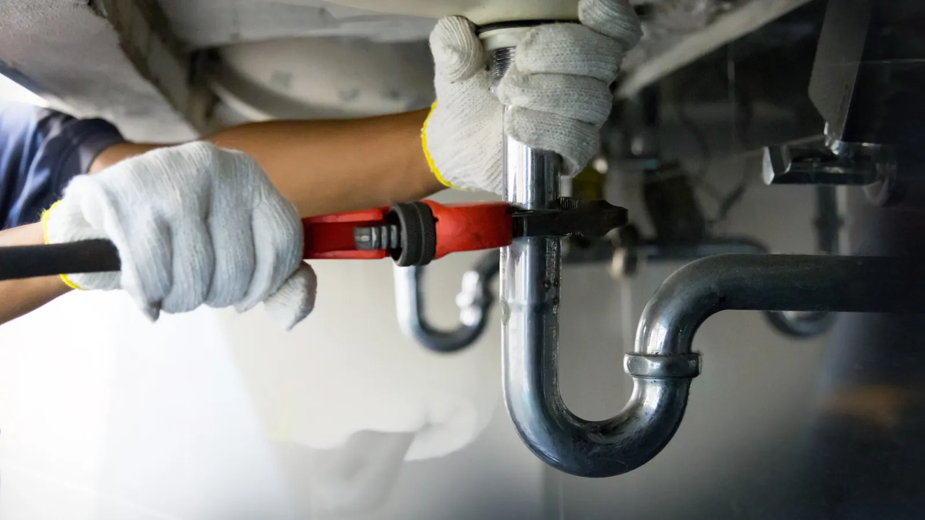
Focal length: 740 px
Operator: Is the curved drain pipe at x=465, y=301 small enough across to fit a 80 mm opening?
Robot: no
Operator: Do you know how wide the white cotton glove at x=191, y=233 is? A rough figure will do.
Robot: 89 mm
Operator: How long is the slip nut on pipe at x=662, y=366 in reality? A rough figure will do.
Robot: 47 mm
